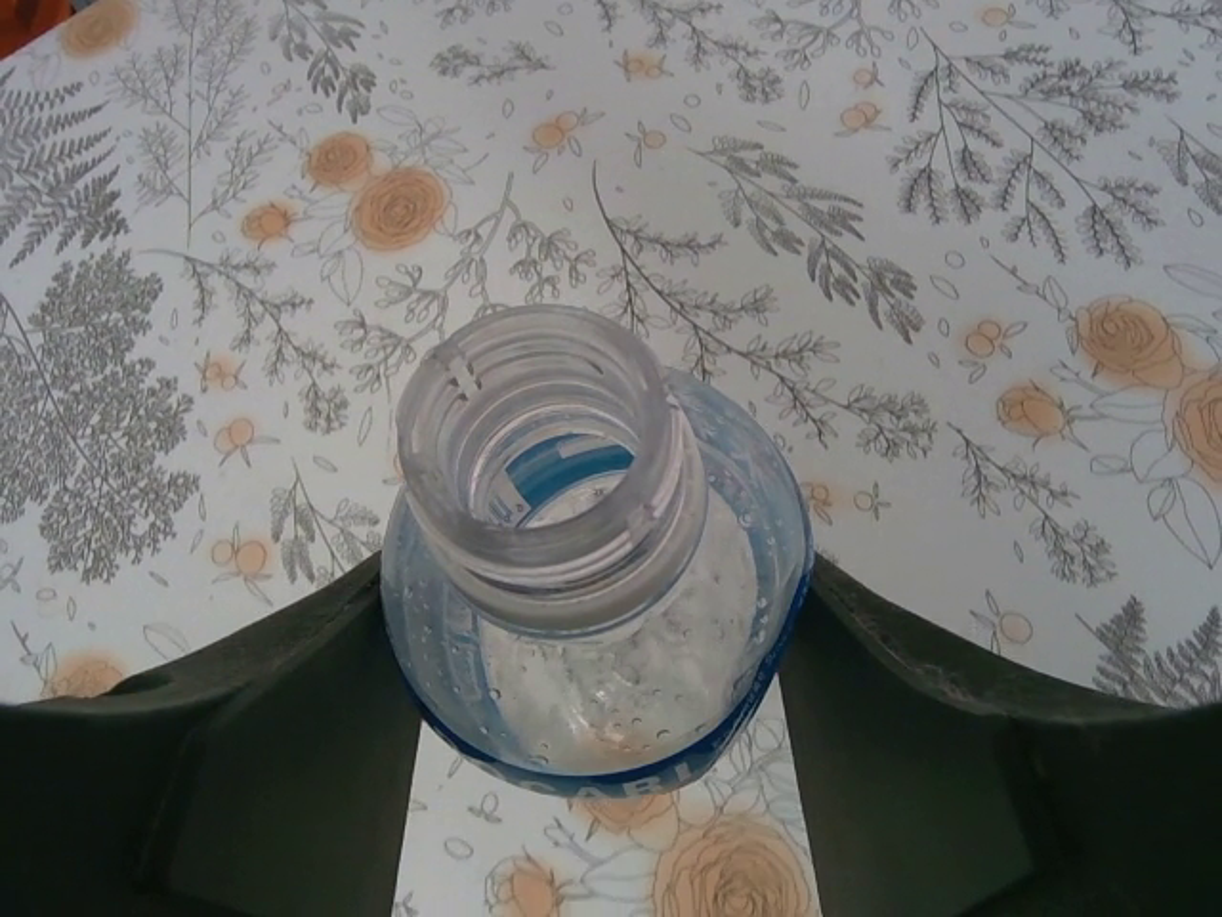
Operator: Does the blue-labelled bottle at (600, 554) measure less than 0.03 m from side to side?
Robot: No.
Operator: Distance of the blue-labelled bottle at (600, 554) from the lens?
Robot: It's roughly 0.093 m from the lens.
